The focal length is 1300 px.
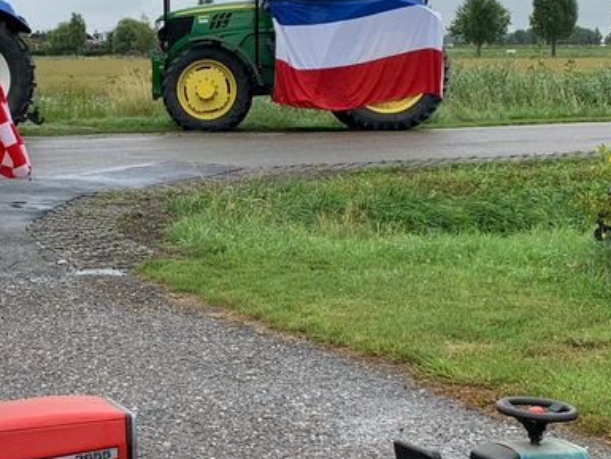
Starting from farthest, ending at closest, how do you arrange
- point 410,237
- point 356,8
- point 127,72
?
point 127,72 > point 356,8 > point 410,237

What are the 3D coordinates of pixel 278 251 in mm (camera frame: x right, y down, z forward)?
(-193, 157, 9190)

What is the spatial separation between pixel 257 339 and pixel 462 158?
8.85 meters

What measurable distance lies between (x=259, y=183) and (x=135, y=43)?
155 ft

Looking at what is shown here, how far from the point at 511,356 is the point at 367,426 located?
4.26 ft

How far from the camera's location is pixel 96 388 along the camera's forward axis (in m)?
5.84

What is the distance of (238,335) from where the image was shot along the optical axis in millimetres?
6883

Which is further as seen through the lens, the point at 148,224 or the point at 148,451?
the point at 148,224

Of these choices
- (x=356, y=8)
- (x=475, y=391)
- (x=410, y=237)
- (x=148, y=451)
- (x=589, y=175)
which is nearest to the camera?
(x=148, y=451)

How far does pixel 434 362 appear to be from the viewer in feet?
20.5

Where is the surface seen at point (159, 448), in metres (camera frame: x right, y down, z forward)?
(-0.57, 0.85, 5.04)

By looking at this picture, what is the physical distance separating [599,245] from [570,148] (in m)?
8.02

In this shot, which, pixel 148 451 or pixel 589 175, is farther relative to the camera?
pixel 589 175

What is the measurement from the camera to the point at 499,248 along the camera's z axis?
9679 mm

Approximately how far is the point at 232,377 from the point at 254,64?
13796mm

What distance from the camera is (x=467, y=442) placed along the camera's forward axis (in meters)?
5.26

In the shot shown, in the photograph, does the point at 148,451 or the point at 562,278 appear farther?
the point at 562,278

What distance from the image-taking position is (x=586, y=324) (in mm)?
7244

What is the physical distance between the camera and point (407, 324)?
7.02 m

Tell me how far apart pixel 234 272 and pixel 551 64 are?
27283 mm

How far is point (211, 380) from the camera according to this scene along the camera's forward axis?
601 cm

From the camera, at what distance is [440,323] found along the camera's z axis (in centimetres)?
708

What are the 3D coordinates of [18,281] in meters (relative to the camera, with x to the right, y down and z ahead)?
(-1.82, 0.33, 8.13)
